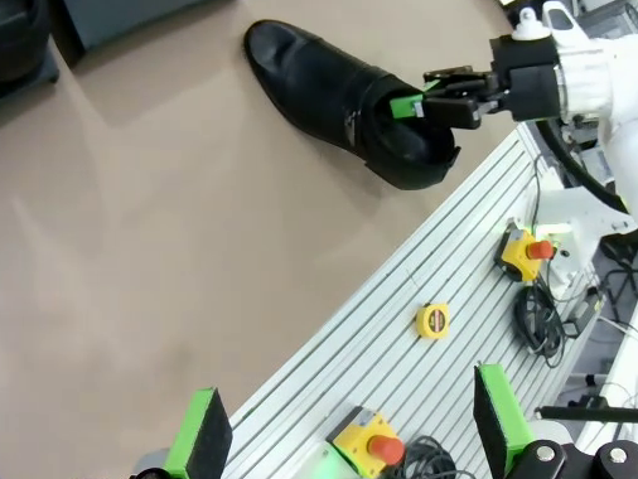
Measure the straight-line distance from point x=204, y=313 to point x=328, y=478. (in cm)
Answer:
35.1 cm
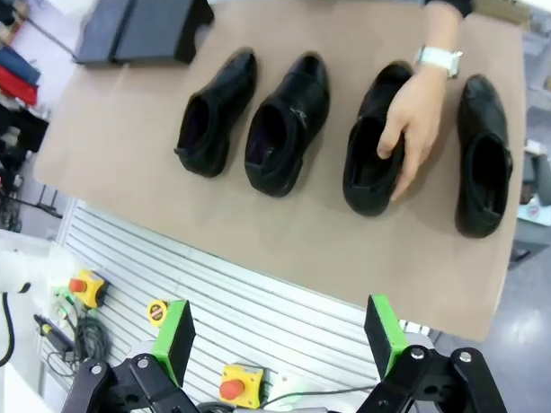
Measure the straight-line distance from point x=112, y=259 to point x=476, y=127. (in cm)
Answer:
87.0 cm
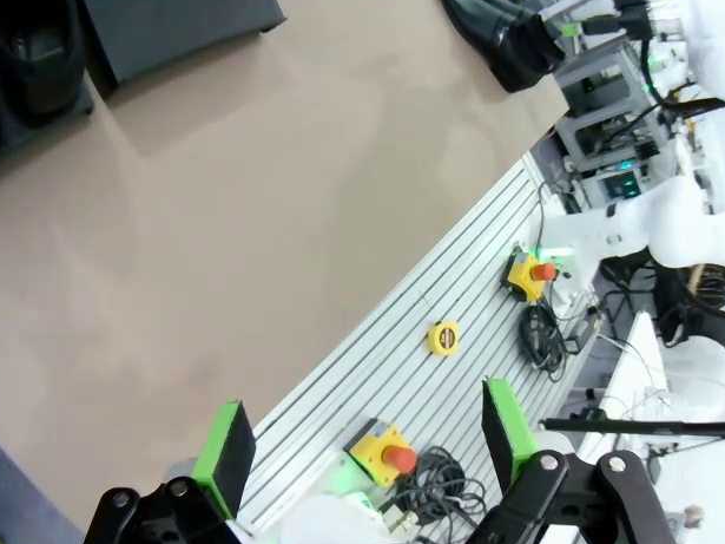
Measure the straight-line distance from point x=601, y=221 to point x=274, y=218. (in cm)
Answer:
71.1 cm
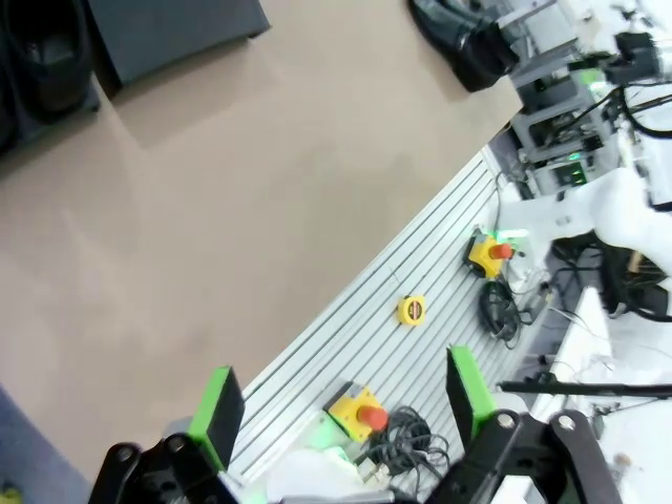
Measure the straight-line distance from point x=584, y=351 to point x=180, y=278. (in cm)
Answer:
118.6 cm
